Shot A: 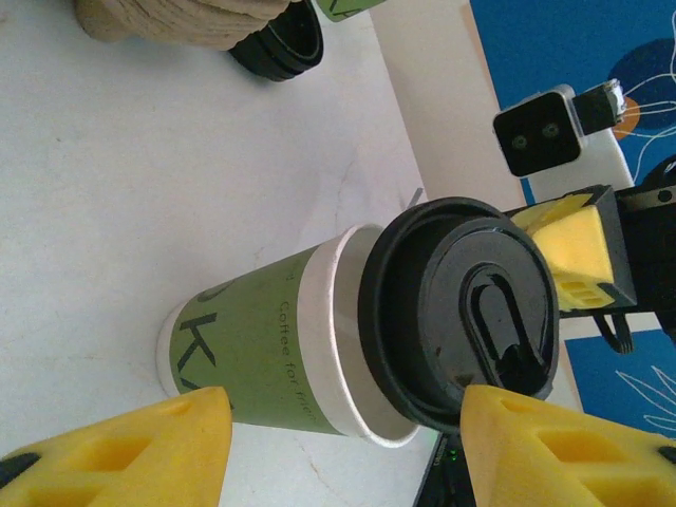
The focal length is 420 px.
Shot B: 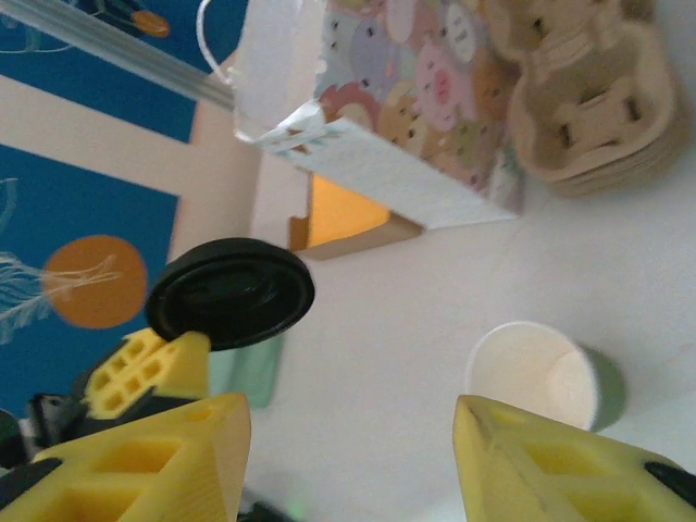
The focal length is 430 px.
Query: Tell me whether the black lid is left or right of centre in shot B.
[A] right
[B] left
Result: [B] left
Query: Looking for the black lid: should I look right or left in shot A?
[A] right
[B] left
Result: [A] right
